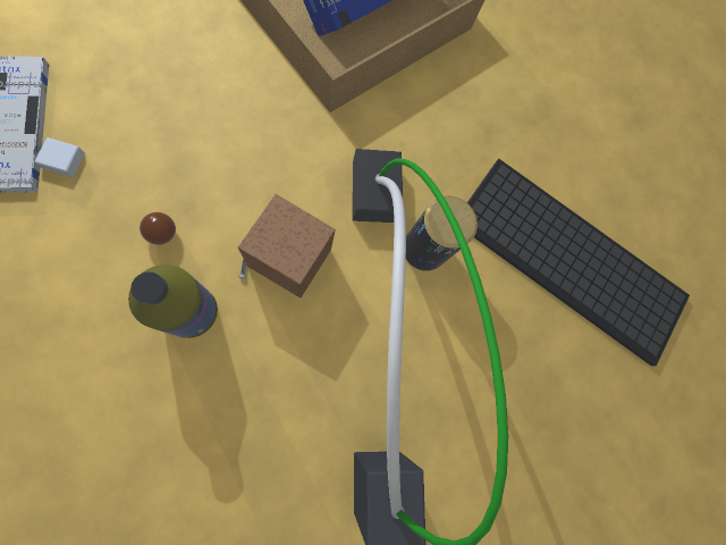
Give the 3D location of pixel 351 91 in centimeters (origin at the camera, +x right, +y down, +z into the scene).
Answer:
(-1.8, -27.2, 64.1)

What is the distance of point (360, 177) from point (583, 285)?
0.362m

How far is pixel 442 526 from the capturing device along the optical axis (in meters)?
0.540

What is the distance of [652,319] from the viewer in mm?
628

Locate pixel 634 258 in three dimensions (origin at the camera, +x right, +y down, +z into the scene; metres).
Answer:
(0.414, -0.022, 0.651)

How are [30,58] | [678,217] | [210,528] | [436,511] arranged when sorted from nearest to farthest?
[210,528]
[436,511]
[30,58]
[678,217]

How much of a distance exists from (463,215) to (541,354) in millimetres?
251

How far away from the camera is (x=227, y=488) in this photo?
0.517 meters

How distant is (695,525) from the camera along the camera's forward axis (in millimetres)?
583

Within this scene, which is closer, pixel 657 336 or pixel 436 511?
pixel 436 511

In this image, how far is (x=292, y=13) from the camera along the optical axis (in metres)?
0.684

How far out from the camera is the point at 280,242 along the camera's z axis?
0.502m

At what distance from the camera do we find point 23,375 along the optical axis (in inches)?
20.32

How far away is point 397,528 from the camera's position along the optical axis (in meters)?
0.422

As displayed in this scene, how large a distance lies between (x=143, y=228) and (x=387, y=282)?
326mm

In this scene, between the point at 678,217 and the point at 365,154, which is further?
the point at 678,217

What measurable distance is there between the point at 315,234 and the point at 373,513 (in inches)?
12.00

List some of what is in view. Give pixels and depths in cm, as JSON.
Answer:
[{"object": "block", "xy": [59, 157], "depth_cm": 56.3}, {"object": "keyboard", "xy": [576, 262], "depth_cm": 63.3}, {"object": "can", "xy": [438, 234], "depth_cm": 49.9}, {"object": "bottle", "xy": [171, 302], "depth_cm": 43.1}]
